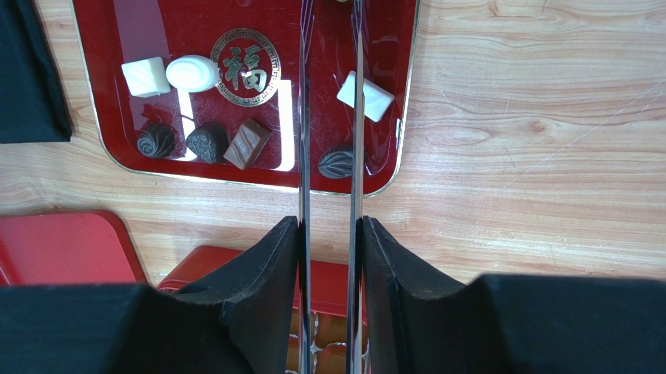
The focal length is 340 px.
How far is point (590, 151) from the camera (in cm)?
22.9
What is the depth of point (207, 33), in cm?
24.3
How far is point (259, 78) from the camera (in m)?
0.248
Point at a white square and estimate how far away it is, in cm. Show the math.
Position in the image: (144, 71)
Opposite edges: (127, 82), (165, 73)
Span in pixels = √((165 − 127)² + (82 − 73)²) = 39 px
Actual span ≈ 2.8 cm
Distance from the camera = focal length × actual span ÷ span in pixels = 340 × 2.8 ÷ 39 = 24.4 cm
